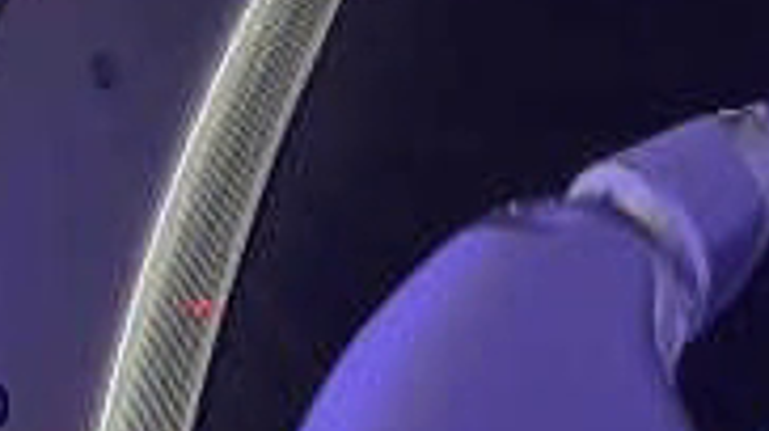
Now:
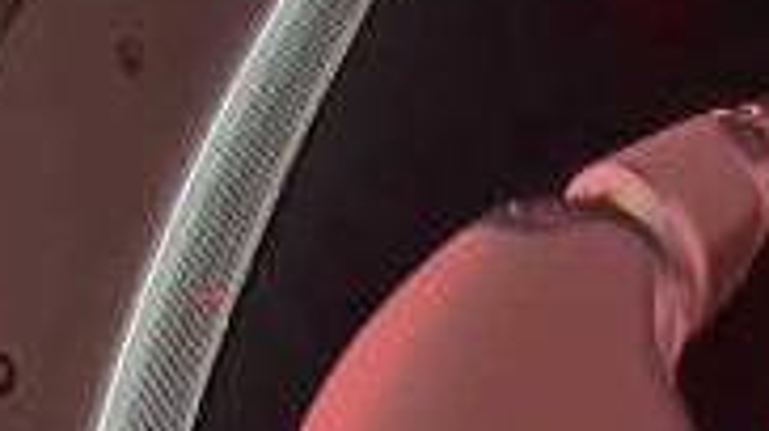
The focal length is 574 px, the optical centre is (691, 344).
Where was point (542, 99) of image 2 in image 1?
[520, 68]
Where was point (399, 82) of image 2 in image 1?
[375, 70]
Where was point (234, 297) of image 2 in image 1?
[224, 303]
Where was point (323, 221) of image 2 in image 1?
[307, 217]
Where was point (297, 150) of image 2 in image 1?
[278, 150]
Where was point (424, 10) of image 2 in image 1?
out of view
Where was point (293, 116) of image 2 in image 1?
[272, 117]
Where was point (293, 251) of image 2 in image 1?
[279, 250]
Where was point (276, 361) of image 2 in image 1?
[269, 361]
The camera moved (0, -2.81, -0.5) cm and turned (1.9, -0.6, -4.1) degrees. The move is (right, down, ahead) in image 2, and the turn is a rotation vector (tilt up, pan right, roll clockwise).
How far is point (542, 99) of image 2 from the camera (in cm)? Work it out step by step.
In image 1: (520, 68)
Lens distortion: too large to triangulate
Depth by eye ~ 94.8 cm
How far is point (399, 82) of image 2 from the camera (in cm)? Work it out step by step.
In image 1: (375, 70)
Lens distortion: too large to triangulate
Depth by eye ~ 114.0 cm
